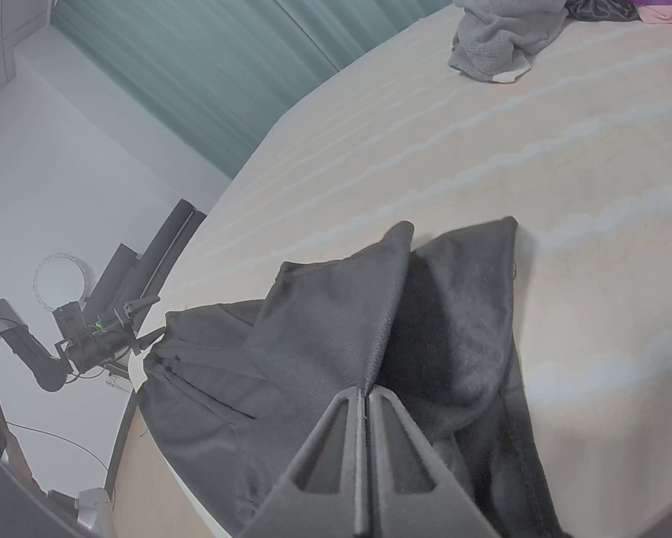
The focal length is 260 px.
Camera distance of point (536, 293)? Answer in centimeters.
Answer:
I'd say 11.0 centimeters.
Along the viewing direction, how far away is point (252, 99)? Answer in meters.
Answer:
Roughly 1.663 meters from the viewpoint.
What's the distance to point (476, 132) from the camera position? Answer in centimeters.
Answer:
Around 19.8 centimeters.
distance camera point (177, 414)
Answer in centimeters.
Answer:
Depth: 28.3 centimeters.
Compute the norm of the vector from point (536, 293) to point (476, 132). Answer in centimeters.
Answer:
Close to 16.3 centimeters.
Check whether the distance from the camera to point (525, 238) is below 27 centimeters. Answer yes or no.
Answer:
Yes
